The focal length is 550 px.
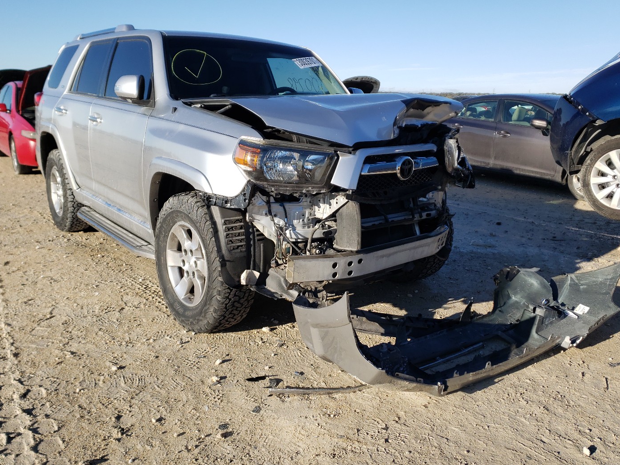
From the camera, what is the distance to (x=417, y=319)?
361cm

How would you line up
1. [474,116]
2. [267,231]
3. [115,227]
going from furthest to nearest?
[474,116] > [115,227] > [267,231]

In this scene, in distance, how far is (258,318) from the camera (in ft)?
13.5

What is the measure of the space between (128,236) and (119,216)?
0.21 meters

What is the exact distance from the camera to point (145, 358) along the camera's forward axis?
344 centimetres

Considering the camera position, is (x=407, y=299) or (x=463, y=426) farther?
(x=407, y=299)

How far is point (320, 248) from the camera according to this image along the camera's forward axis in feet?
10.8

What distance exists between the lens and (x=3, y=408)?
281 cm

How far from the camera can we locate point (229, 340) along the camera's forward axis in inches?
147

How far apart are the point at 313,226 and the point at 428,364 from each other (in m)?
1.06

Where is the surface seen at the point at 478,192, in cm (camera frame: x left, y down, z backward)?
(-273, -64, -901)

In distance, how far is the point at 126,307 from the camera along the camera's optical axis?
4214mm

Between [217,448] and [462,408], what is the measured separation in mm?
1352

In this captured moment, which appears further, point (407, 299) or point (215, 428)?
point (407, 299)

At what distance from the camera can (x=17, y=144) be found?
384 inches

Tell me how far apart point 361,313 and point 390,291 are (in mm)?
1200

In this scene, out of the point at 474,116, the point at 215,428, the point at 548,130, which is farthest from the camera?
the point at 474,116

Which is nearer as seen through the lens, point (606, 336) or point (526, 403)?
point (526, 403)

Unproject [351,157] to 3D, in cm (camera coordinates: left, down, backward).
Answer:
(-23, -42, -308)

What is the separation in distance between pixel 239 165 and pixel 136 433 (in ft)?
5.08

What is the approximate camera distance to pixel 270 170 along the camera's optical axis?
3110mm

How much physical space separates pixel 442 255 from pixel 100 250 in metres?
3.48

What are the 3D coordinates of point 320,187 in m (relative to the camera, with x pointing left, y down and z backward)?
(-0.05, -0.25, -3.07)
